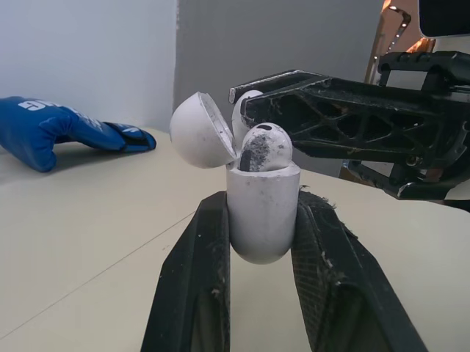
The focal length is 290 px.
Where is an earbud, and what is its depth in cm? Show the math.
Pixel: (266, 147)
Opposite edges: (241, 147), (292, 147)
Size in the image = 292 - 241 = 51 px
Actual size ≈ 1.4 cm
Distance = focal length × actual size / size in the image = 290 × 1.4 / 51 = 8.0 cm
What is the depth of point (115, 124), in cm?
60.7
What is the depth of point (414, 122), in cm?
10.3
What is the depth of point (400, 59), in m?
0.120
